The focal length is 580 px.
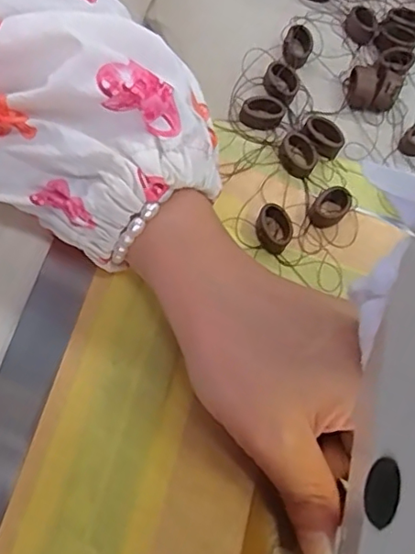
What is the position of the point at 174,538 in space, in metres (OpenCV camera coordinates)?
(-0.013, 0.093, 0.218)

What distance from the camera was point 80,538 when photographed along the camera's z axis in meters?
0.21

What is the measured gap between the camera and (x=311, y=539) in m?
0.21

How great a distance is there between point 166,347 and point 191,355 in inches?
1.46

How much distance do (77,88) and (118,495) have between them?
147 mm

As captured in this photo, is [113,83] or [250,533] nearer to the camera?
[113,83]

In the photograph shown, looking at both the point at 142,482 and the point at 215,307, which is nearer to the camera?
the point at 215,307

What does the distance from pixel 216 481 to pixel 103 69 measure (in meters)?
0.16

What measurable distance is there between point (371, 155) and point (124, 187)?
14.5 cm

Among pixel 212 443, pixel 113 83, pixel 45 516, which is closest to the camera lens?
pixel 113 83

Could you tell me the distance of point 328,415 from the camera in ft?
0.65

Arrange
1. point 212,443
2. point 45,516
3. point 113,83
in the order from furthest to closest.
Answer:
1. point 212,443
2. point 45,516
3. point 113,83

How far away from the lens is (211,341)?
0.20 m

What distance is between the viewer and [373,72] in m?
0.29

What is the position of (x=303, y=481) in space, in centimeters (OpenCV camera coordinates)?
(3.2, 6.8, 20.8)

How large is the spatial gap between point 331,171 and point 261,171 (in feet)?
0.11

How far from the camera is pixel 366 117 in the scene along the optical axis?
0.975 ft

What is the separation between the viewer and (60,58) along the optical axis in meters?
0.18

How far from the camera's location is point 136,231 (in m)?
0.20

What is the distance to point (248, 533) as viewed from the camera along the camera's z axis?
22.5 centimetres

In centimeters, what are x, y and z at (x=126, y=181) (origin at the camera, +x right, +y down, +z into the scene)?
(-2.8, -3.4, 19.5)

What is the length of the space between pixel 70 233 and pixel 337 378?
108 mm
